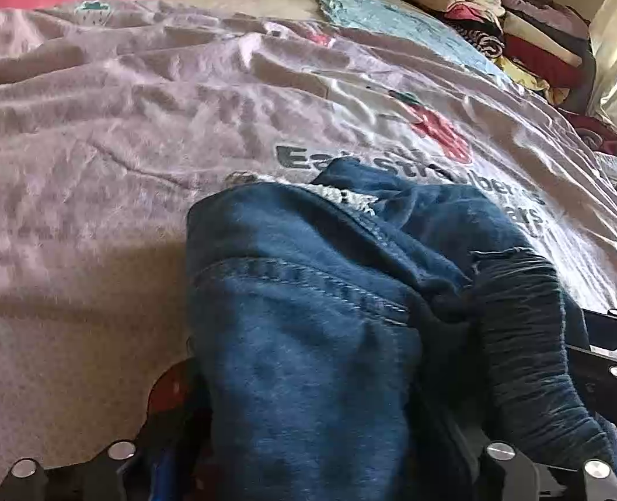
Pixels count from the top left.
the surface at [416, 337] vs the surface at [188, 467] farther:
surface at [416, 337]
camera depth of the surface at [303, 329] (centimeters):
9
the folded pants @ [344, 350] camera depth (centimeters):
9
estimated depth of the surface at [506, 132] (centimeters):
35
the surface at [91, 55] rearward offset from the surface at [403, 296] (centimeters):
13
